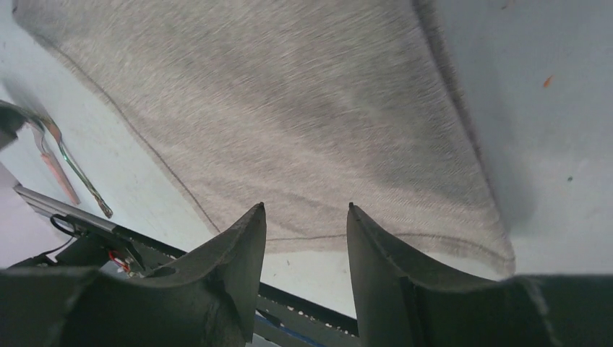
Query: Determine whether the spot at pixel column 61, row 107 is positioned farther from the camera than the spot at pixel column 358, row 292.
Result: Yes.
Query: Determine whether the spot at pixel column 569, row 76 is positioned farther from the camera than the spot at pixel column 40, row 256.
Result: No.
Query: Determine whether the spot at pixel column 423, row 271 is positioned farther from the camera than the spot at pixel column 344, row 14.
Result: No.
